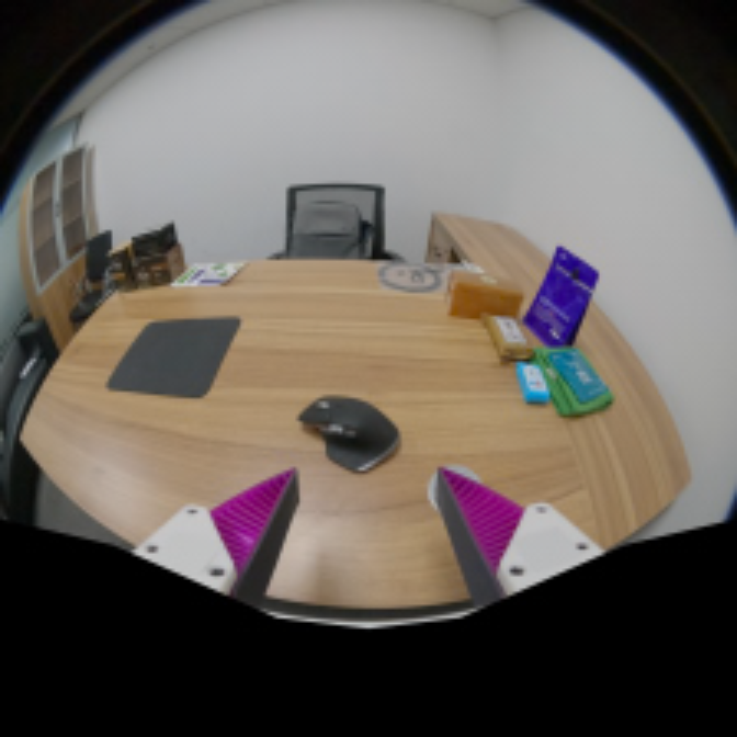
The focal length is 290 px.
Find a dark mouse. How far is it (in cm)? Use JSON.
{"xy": [356, 435], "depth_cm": 30.6}
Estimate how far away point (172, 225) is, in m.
0.578
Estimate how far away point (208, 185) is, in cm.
140.2
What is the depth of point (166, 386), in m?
0.380
